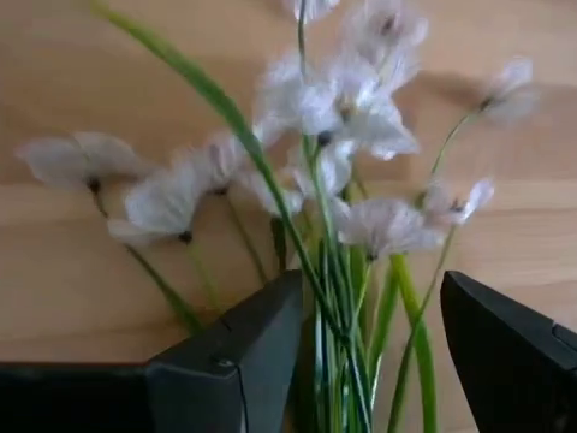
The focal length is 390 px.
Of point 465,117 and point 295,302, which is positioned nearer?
point 295,302

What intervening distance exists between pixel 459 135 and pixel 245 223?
96mm

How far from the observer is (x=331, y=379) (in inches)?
4.70

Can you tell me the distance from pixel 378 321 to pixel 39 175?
0.386 feet

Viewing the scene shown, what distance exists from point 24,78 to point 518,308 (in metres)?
0.15

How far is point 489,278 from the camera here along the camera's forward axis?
0.15 meters

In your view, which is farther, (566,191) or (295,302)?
(566,191)

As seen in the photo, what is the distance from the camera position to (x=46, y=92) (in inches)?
5.14

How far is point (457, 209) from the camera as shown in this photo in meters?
0.15

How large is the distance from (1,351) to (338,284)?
98mm

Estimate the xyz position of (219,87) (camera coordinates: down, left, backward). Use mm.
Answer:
(-45, 24, -139)

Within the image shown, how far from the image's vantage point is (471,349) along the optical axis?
7.2 cm

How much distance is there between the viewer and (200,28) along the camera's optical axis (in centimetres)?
14.4

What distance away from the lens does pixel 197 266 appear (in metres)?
0.13

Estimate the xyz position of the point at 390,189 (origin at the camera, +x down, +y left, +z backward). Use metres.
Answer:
(-0.010, -0.039, -0.146)

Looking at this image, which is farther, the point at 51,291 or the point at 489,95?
the point at 489,95

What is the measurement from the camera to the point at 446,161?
153 mm

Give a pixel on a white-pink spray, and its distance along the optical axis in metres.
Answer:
(345, 110), 0.140 metres
